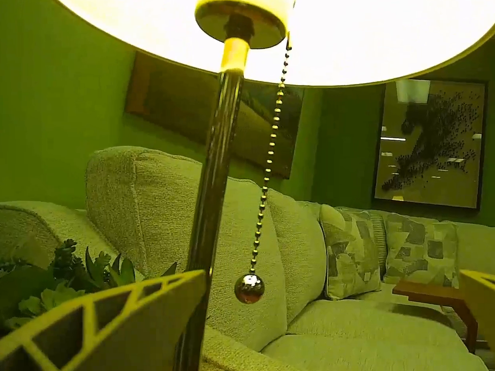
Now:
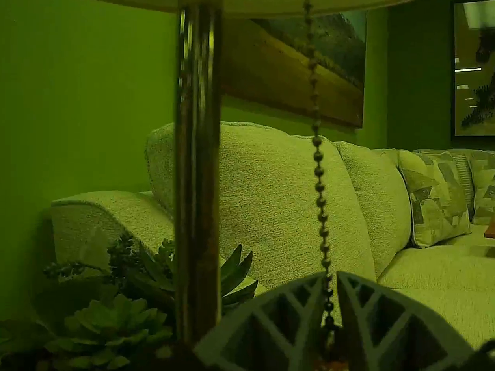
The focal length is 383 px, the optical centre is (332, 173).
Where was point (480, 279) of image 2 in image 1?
[385, 331]
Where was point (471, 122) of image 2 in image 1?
[390, 187]
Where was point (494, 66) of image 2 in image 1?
[416, 139]
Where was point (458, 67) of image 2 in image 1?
[384, 135]
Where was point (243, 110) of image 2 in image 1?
[175, 143]
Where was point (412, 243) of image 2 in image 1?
[324, 295]
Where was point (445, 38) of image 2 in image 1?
[375, 107]
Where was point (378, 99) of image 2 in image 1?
[307, 154]
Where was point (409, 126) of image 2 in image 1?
[333, 184]
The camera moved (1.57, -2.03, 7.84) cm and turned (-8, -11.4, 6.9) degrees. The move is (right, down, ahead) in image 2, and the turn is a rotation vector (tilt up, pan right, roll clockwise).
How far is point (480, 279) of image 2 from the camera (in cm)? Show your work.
Match in image 1: (385, 331)
Lens distortion: small
Corrected for the turn = (385, 331) rotated by (8, 11.4, -6.9) degrees = (477, 266)
Disparity in y = 266 - 279 = -13 px
Pixels from centre = 266 - 173 = 93 px
Depth = (focal length · move down - pixels from centre · move ahead) / disparity = (383 · (-2.03) - 93 · 7.84) / (-13) = (-777.49 - 729.12) / (-13) = -1506.61 / (-13) = 115.9 cm
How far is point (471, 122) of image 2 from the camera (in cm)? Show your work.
Match in image 1: (390, 187)
Lens distortion: small
Corrected for the turn = (390, 187) rotated by (8, 11.4, -6.9) degrees = (470, 120)
Disparity in y = 120 - 122 = -2 px, too small to triangulate
Depth by eye ≈ 260.0 cm
